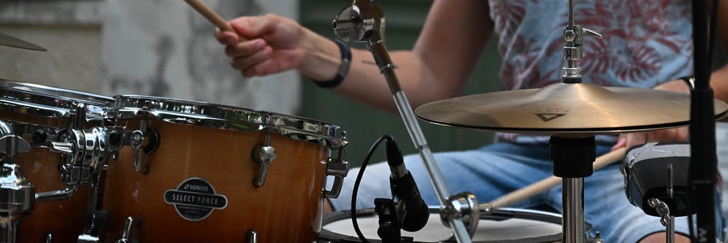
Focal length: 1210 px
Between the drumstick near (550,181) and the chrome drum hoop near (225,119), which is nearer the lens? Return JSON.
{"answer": "chrome drum hoop"}
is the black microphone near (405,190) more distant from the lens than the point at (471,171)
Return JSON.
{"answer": false}
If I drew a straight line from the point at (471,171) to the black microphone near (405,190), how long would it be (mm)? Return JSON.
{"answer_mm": 454}
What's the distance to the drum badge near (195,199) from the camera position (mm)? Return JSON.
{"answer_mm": 1332}
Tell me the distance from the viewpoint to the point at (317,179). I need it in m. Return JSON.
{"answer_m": 1.409}
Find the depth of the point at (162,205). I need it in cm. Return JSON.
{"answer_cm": 134.2}
